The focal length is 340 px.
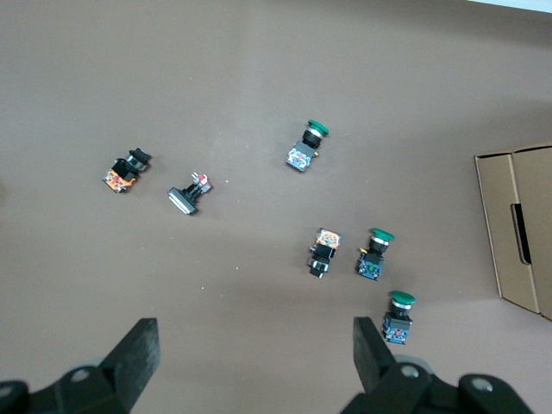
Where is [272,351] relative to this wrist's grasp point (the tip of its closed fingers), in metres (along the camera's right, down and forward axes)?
(0.002, 0.182, 0.398)

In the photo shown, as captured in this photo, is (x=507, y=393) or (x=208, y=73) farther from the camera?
(x=208, y=73)

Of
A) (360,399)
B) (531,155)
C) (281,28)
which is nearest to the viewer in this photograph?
(360,399)

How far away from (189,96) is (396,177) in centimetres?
36.4

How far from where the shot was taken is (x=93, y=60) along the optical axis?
54.5 centimetres

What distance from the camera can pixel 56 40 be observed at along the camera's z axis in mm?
544

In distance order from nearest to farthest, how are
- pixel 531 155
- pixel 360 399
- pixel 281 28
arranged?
pixel 360 399 → pixel 531 155 → pixel 281 28

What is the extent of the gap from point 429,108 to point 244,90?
30.2 cm

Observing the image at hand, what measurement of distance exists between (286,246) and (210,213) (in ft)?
0.448

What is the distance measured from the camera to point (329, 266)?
0.550 meters

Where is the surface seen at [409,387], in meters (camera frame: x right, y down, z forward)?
(0.039, 0.053, 0.098)

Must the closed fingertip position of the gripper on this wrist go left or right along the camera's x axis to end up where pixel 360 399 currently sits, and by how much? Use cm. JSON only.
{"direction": "right", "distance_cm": 3.3}

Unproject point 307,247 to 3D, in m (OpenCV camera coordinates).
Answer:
(0.049, 0.066, 0.553)

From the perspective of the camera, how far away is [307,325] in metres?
0.559

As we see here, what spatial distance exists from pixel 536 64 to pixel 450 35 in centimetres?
14.6

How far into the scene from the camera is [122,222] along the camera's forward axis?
1.823ft

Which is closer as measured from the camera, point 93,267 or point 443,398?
point 443,398

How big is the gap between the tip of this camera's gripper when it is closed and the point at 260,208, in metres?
0.393

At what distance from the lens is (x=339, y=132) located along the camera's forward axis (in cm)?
54.5

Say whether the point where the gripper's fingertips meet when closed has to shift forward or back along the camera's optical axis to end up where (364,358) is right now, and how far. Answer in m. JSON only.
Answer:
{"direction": "back", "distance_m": 0.033}

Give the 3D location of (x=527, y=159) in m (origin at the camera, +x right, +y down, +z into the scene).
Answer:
(0.326, -0.063, 0.432)

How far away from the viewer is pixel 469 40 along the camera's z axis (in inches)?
21.07

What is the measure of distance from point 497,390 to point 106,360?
0.124 m

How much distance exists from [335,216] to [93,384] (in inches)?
18.71

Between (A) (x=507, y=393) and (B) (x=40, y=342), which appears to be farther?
(B) (x=40, y=342)

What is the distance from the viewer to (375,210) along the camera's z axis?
54.9cm

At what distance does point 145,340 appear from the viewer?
5.36 inches
